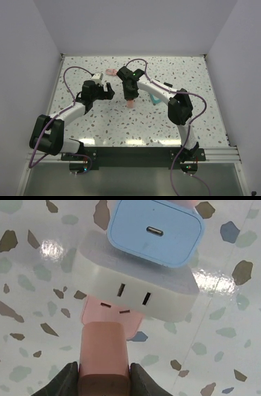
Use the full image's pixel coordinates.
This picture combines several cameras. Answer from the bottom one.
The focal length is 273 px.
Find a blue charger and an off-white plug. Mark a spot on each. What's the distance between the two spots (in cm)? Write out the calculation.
Blue charger: at (155, 228), depth ≈ 12.4 cm
Off-white plug: at (139, 292), depth ≈ 12.6 cm
Difference across the image ≈ 3.0 cm
Depth difference = 12.6 - 12.4 = 0.2 cm
Distance = √(difference across the image² + depth difference²) = √(3.0² + 0.2²) = 3.0 cm
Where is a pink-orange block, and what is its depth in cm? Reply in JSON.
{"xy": [103, 374], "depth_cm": 13.2}
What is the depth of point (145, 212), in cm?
12.0
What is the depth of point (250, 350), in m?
0.239
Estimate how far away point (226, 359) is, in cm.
24.5
